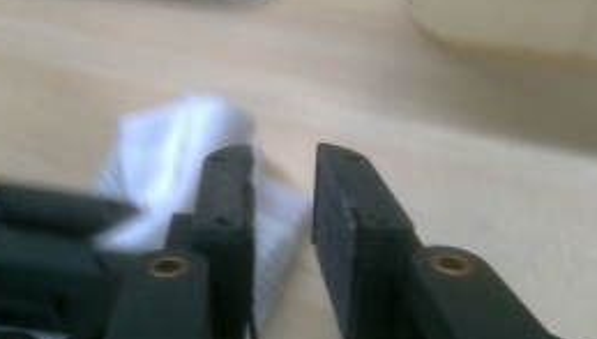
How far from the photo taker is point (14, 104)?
8.82 inches

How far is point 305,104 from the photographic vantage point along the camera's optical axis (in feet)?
0.591

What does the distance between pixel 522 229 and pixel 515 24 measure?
0.190 ft

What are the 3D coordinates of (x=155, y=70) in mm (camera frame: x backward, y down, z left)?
(-206, -42, 61)

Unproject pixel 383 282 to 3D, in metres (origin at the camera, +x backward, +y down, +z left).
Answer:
(-0.075, 0.016, -0.012)

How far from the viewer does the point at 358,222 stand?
0.075m

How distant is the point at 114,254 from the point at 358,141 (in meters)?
0.100

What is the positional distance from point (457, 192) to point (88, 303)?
11.0cm

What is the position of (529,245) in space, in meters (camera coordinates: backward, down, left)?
(-0.145, 0.021, -0.062)

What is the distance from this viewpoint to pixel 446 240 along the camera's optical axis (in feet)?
0.498

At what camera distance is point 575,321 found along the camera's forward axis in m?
0.136

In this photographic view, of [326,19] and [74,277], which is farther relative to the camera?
[326,19]

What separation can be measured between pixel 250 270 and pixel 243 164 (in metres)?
0.024

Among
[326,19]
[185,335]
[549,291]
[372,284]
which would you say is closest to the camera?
[185,335]

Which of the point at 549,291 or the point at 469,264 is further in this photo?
the point at 549,291

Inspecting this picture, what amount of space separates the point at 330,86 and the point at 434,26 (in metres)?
0.039

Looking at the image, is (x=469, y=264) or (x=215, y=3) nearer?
(x=469, y=264)

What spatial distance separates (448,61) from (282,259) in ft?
0.277

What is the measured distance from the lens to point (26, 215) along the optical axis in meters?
0.091

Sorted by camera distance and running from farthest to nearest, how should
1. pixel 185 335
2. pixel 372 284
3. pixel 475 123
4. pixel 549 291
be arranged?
pixel 475 123 > pixel 549 291 > pixel 372 284 > pixel 185 335

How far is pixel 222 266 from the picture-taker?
2.90 inches

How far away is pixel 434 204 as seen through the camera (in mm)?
156

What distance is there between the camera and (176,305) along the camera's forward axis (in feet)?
0.196
